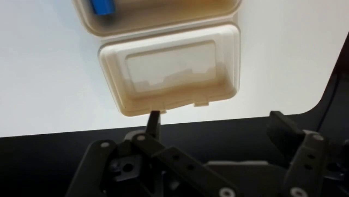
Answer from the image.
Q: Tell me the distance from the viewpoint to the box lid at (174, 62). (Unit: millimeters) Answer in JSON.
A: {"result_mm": 371}
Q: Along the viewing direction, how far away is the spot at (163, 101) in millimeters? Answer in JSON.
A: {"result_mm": 401}
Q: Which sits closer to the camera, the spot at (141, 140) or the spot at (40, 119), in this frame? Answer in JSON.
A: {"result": "spot at (141, 140)"}
